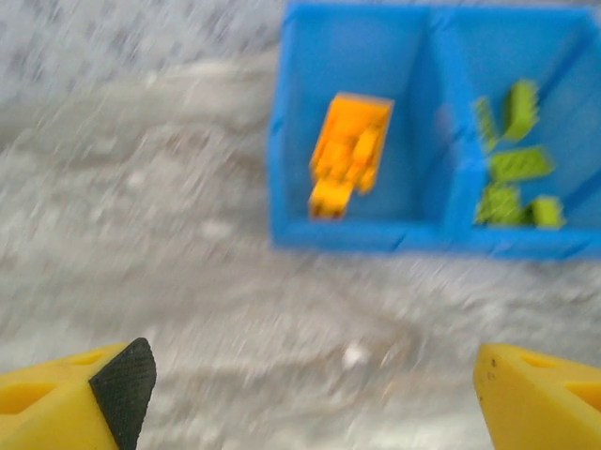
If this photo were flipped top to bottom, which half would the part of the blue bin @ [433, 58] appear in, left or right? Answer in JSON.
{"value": "right"}
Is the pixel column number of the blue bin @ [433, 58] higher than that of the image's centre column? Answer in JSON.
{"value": "yes"}
